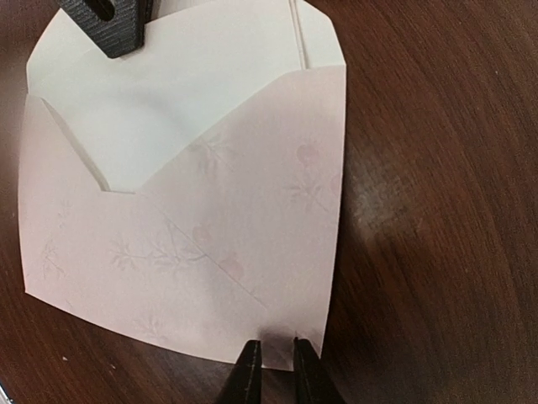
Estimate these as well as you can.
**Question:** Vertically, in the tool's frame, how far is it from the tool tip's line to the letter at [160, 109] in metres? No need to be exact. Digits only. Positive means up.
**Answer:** 0.08

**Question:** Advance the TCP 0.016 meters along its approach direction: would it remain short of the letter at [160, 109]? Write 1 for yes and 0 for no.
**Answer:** 1

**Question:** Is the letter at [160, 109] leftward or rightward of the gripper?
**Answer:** left

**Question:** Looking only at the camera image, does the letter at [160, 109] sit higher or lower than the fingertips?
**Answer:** higher

